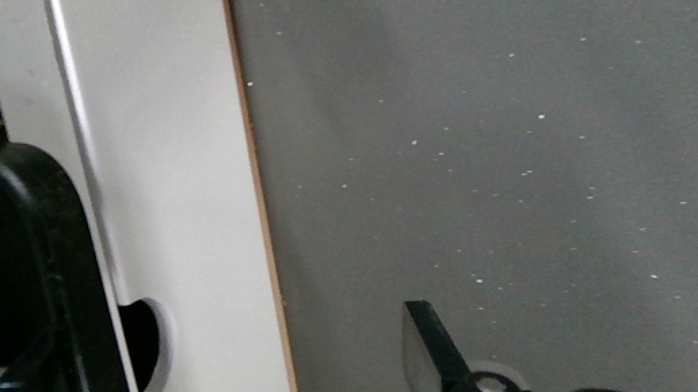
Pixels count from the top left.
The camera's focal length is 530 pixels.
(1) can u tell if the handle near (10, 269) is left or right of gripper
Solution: Left.
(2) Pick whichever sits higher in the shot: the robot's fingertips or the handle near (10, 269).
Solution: The handle near (10, 269).
